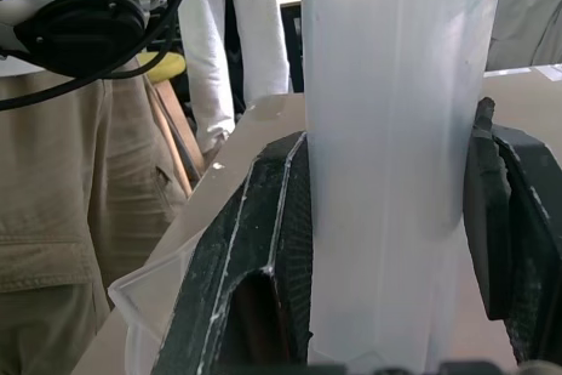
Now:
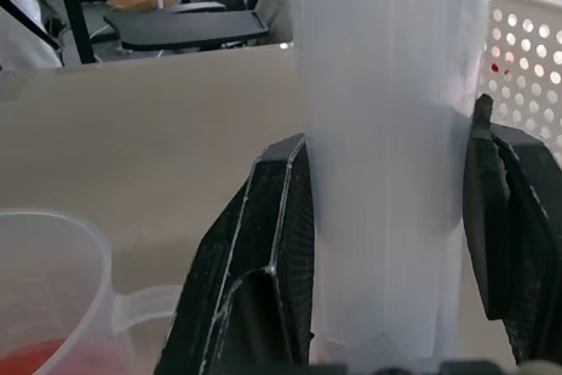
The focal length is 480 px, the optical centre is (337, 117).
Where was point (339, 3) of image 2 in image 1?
moved
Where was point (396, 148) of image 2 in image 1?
moved
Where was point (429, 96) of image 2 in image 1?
moved
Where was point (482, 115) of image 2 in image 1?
on the gripper
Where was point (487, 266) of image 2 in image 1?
on the gripper
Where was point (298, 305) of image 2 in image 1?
on the gripper
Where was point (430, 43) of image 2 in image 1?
moved
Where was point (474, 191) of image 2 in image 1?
on the gripper
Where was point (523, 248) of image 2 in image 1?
on the gripper
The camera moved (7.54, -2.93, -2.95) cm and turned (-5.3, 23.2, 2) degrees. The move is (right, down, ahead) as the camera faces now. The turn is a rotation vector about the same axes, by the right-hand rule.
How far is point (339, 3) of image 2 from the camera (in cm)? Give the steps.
In image 1: it moved, so can't triangulate
Depth by eye ~ 7.6 cm
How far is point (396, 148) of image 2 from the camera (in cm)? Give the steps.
In image 1: it moved, so can't triangulate
Depth by eye ~ 8.2 cm
